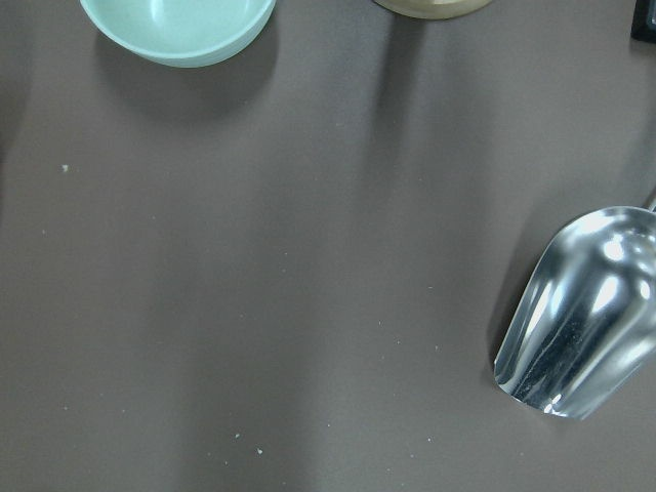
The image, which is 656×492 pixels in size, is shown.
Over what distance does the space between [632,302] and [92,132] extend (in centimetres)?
39.1

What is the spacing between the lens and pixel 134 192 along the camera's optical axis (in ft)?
1.127

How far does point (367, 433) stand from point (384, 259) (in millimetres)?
122

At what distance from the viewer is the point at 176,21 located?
0.346 meters

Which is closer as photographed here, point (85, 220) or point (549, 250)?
point (549, 250)

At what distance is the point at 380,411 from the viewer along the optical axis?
332 millimetres

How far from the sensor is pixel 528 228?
0.339 metres

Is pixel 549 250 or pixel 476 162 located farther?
pixel 476 162

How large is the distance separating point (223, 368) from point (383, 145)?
0.197 m

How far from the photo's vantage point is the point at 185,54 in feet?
0.957

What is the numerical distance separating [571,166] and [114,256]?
1.100 ft

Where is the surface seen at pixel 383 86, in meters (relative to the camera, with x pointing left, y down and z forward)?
(-0.040, -0.116, 0.347)

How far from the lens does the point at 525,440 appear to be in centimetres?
32.9

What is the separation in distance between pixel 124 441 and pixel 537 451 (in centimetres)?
28.9

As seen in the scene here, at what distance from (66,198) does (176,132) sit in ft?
0.306

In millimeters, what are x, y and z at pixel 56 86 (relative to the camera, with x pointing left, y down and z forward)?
(201, -117, 350)

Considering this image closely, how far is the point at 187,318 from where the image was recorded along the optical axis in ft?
1.107

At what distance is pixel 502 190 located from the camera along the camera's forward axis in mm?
341

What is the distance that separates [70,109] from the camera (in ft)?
1.143

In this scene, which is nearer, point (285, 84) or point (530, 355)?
point (530, 355)

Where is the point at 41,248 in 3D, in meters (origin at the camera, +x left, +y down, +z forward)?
(0.208, 0.003, 0.342)
